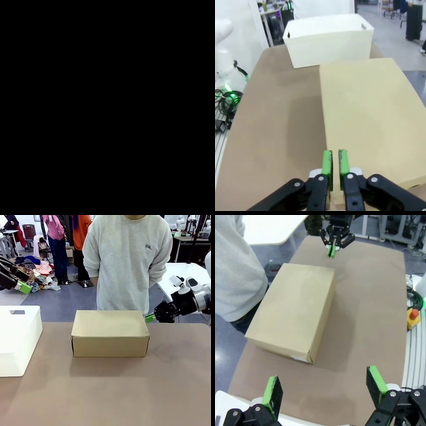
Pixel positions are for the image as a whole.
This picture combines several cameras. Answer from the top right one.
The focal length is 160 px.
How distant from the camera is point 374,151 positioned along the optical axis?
223 millimetres

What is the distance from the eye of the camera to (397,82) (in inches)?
12.75

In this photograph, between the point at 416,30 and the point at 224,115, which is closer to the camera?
the point at 224,115

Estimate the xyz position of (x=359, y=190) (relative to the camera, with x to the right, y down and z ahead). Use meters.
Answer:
(0.024, 0.051, 0.085)

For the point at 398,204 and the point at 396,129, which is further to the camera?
the point at 396,129

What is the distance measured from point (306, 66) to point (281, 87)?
14.8 cm

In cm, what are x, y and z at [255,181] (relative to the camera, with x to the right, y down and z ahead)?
(-15.5, 18.0, 32.9)

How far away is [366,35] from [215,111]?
2.512 feet

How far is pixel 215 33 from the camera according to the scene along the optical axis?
554 mm

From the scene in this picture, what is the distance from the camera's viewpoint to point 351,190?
82mm

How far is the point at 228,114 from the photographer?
64.1 cm

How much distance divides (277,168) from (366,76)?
29.6 cm

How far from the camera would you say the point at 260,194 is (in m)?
0.304

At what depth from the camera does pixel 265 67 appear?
69.0 centimetres

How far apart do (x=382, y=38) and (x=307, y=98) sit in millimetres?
2911

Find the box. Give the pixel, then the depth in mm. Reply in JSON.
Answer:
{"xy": [376, 114], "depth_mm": 272}

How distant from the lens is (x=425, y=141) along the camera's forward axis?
0.729 ft
